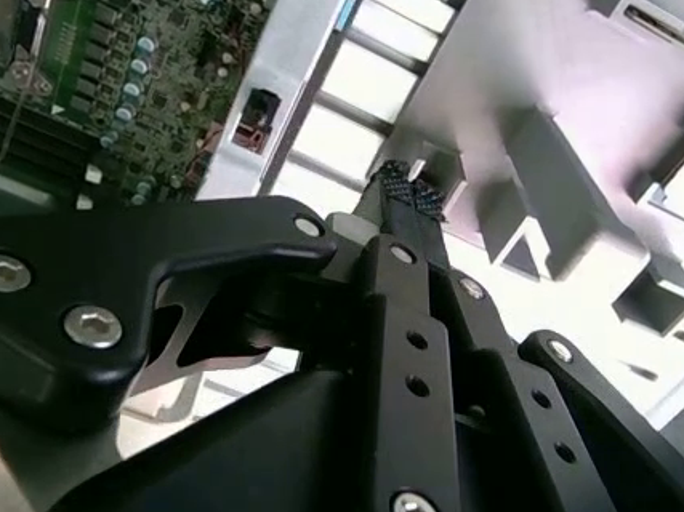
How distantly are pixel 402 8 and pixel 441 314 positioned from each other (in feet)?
0.836

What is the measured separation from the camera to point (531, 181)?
0.320m

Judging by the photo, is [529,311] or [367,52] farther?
[529,311]

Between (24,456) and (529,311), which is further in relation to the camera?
(529,311)

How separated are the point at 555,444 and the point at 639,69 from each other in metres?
0.312

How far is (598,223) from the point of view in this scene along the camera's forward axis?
239 mm

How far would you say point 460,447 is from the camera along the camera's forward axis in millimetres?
88

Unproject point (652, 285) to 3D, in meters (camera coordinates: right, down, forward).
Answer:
(0.200, 0.019, 0.405)

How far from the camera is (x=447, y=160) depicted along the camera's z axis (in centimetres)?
35.6

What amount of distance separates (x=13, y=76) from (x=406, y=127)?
0.213 m

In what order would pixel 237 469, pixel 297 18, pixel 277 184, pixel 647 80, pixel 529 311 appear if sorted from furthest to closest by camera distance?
pixel 529 311, pixel 277 184, pixel 647 80, pixel 297 18, pixel 237 469

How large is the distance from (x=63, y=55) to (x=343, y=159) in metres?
0.161

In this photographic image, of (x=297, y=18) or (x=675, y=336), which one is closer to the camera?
(x=297, y=18)

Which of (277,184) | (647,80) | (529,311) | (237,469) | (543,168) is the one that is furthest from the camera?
(529,311)

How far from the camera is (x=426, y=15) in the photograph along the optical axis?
0.333m

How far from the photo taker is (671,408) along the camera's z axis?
1.573ft

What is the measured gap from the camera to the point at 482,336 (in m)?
0.111

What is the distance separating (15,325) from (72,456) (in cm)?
1.6

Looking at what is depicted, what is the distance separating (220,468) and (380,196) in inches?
3.86

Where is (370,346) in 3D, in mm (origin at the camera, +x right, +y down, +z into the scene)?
(4, 12, 88)

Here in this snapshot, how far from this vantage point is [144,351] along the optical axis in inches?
2.94

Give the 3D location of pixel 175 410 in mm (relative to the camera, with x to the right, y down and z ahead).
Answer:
(-70, 65, 269)

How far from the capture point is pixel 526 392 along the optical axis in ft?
0.304
